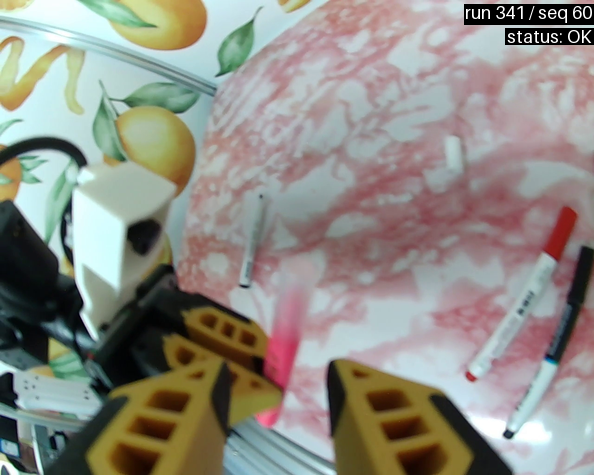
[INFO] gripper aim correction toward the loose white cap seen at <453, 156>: 14.5 cm right, then 3.2 cm up
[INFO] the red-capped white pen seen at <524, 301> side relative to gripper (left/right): Right
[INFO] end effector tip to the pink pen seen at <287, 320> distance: 3.3 cm
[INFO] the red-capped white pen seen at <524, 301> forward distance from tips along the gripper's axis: 5.2 cm
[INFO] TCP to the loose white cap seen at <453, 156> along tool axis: 16.8 cm
